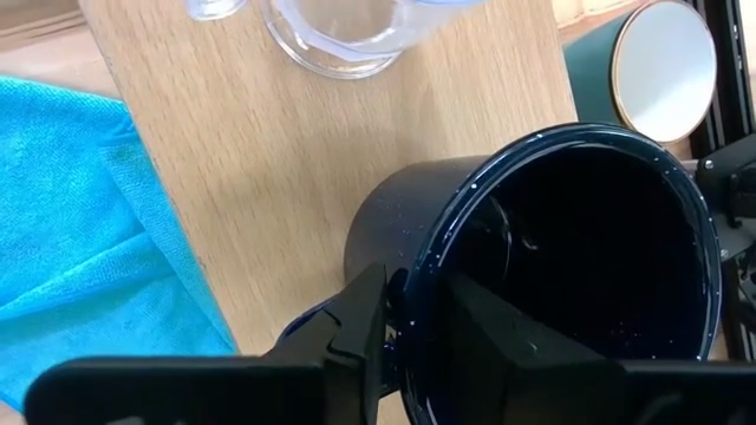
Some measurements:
[request] Lateral offset, tool tip to the black speckled mug near (567,260)? Reply in plain English.
[reply] Measured sideways from the fingers, the position of the black speckled mug near (567,260) is 0.063 metres to the right.
[request] How far is it, along the gripper's heading, from the fingertips to the black speckled mug near (567,260)? Reply in plain English.
[reply] Along the tool axis, the black speckled mug near (567,260) sits beyond the tool tip by 0.039 metres.
